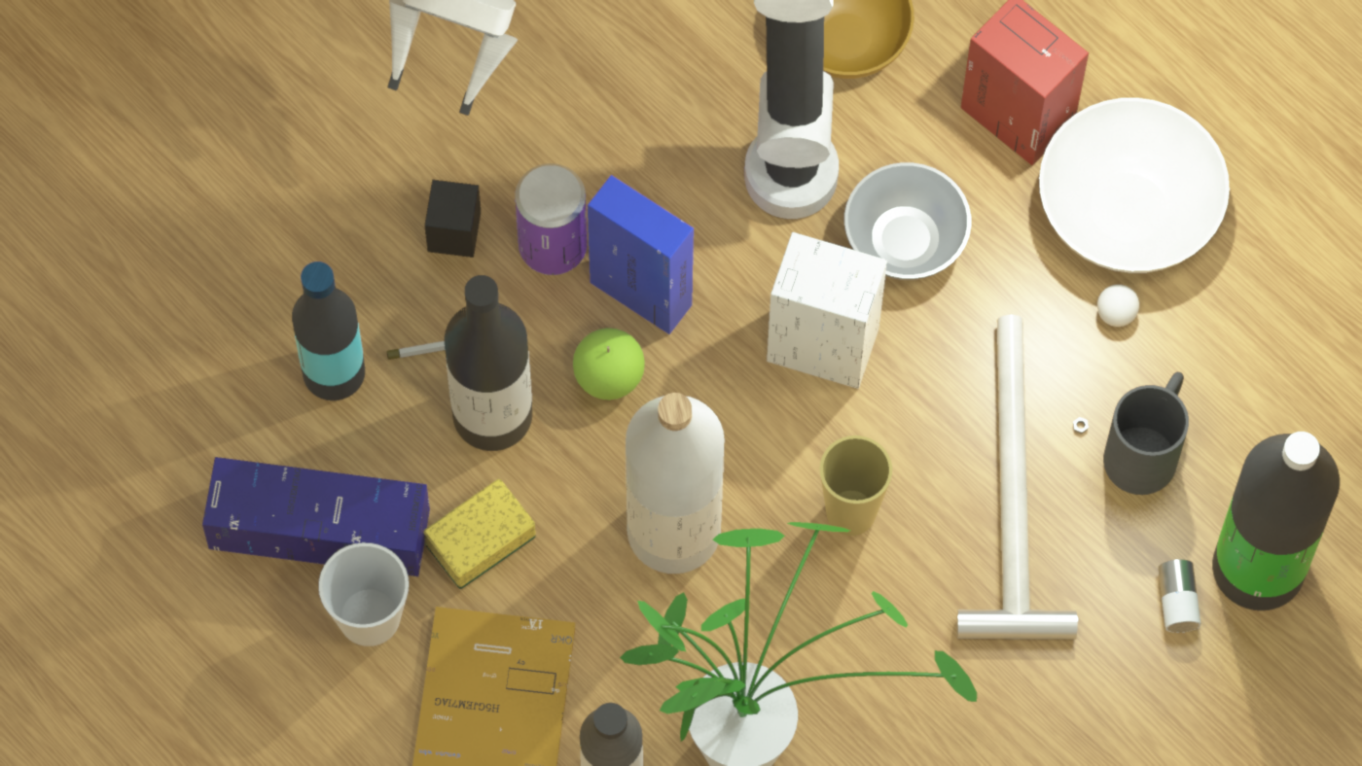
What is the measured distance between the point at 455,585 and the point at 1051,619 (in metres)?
0.56

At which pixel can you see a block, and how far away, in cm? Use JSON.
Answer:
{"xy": [452, 218], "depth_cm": 437.2}

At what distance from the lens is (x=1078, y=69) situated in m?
4.35

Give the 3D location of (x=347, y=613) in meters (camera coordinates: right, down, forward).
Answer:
(-0.310, 0.215, 4.289)

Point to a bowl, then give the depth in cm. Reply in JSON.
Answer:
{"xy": [865, 36], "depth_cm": 451.3}

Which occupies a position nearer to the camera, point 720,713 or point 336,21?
point 720,713

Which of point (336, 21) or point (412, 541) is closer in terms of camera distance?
point (412, 541)

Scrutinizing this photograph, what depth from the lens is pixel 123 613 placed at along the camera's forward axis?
4.29 metres

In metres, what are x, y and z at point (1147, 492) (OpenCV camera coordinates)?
(0.439, 0.103, 4.335)

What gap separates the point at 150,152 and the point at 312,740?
621mm

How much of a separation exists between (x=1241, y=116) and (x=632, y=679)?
2.710 feet

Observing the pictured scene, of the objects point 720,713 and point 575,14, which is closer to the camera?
point 720,713

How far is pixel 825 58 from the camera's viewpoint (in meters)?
4.50

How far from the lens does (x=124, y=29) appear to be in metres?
4.52

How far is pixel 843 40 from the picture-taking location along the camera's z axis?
177.60 inches

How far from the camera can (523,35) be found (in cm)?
451.6

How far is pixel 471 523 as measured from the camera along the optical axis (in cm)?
428.7

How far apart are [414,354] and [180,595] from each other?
0.32 metres

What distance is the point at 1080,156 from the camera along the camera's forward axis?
4449 millimetres
